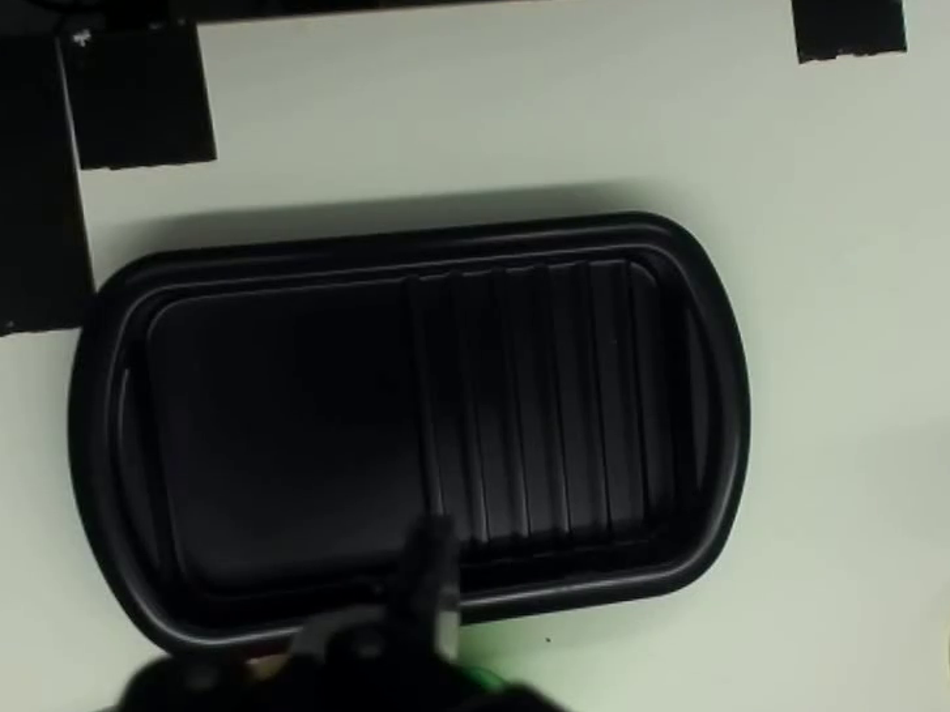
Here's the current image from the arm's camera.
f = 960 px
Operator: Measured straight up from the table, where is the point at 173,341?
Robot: 0.0 cm.
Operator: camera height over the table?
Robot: 39.0 cm.
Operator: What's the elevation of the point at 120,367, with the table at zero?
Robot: 1.7 cm.
